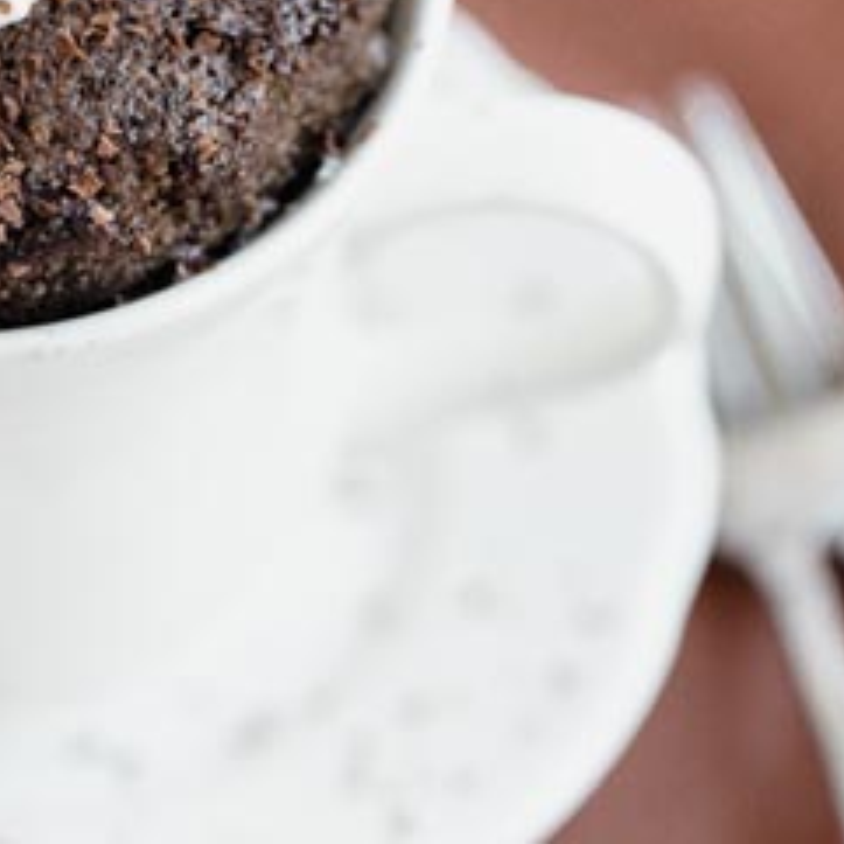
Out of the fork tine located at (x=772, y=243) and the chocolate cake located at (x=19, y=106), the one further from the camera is the fork tine.
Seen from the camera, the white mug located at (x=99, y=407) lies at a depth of 31 centimeters.
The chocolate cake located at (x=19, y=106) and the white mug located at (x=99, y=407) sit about 3 centimeters from each other.
